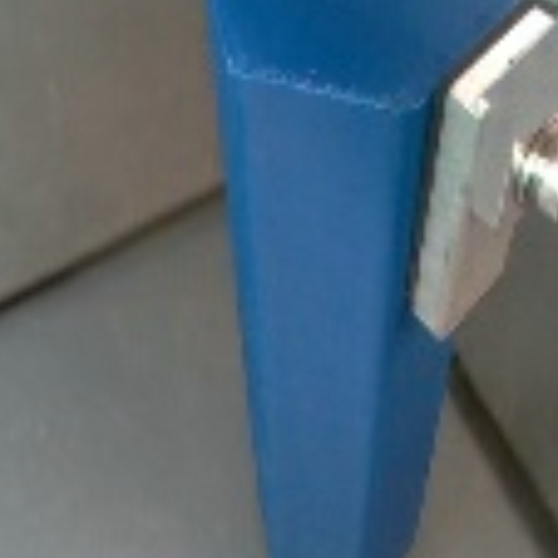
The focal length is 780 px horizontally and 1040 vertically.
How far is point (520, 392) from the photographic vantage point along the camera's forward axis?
262 mm

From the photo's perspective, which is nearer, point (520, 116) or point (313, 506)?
point (520, 116)

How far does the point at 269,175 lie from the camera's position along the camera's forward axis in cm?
12.9

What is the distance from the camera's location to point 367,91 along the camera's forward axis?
0.378 ft

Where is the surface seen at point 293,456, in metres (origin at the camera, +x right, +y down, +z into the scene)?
(0.004, 0.032, 0.181)

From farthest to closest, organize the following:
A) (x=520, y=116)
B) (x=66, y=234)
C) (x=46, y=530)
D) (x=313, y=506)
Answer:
(x=66, y=234), (x=46, y=530), (x=313, y=506), (x=520, y=116)

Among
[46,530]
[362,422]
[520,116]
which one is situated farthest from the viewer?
[46,530]

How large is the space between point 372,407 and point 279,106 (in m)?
0.059

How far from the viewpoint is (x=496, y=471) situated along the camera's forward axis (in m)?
0.271

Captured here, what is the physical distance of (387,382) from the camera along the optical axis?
0.156 meters

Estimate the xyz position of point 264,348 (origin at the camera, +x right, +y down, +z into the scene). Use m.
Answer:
(-0.003, 0.011, 0.158)

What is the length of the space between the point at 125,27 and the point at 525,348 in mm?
175

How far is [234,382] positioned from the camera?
0.290m

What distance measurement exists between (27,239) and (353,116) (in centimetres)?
21.3

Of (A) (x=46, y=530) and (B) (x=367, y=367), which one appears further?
(A) (x=46, y=530)

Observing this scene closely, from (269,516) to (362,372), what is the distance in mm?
67

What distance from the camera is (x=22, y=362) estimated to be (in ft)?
0.969

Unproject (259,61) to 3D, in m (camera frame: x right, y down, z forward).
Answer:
(-0.003, -0.025, 0.120)

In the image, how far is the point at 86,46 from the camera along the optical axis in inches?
11.81

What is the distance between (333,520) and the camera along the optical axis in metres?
0.194

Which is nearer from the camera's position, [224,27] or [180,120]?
[224,27]
